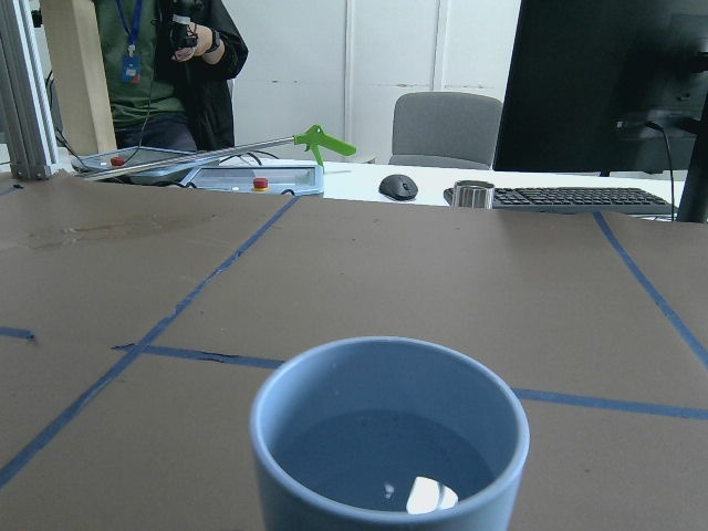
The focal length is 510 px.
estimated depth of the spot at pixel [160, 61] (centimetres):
165.0
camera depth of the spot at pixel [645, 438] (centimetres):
29.0
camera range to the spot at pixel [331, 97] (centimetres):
251.8
